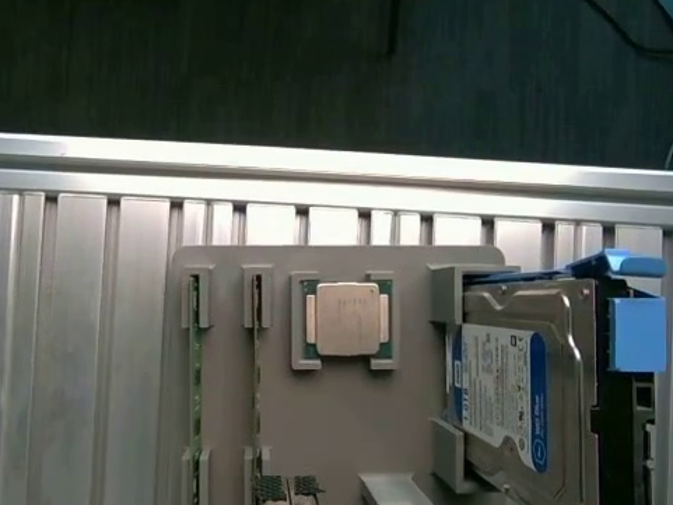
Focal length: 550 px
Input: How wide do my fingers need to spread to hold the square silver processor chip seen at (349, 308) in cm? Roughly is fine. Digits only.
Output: 4
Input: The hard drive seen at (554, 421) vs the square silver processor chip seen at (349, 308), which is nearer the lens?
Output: hard drive
